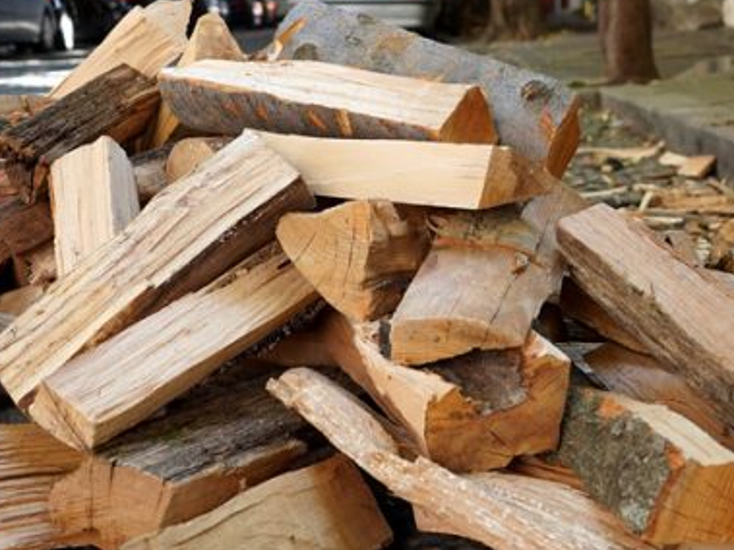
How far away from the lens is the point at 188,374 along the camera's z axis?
10.0 feet

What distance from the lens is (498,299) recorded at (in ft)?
9.76

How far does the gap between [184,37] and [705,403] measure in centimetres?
189

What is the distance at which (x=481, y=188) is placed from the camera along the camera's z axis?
317cm

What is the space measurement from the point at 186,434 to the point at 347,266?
1.40 ft

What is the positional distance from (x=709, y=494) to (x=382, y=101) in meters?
1.21

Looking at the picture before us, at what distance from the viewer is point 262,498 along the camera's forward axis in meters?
2.87

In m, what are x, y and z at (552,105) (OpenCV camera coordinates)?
(0.41, -0.37, 3.59)

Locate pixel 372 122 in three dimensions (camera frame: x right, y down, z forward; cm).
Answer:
(1, -31, 341)

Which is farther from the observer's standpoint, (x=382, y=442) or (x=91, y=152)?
(x=91, y=152)

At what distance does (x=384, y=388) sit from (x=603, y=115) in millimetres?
6984

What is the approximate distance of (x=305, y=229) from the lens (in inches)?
126

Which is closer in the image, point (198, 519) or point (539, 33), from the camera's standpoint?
point (198, 519)

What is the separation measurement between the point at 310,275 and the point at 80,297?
0.45m

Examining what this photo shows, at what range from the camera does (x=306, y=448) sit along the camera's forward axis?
10.3 ft

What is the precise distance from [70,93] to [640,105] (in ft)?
17.1

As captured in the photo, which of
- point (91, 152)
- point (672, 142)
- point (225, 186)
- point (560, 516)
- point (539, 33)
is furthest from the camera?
point (539, 33)

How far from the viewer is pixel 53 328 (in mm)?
3218

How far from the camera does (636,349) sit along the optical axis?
328 centimetres

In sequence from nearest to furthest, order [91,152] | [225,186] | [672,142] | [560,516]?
[560,516], [225,186], [91,152], [672,142]

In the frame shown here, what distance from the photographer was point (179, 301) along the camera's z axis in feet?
10.6

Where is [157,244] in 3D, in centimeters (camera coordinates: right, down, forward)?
(-41, -6, 330)
